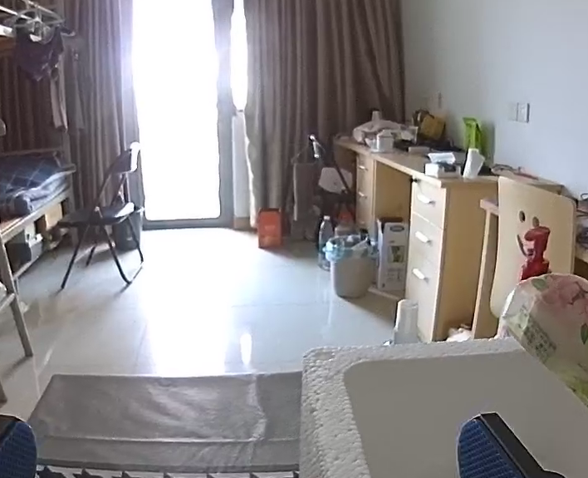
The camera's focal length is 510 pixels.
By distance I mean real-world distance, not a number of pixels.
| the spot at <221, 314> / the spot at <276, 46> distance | 2.10 m. |
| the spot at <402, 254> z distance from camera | 2.63 m. |
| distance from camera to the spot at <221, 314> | 2.50 m. |
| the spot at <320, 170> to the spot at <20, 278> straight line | 2.02 m. |
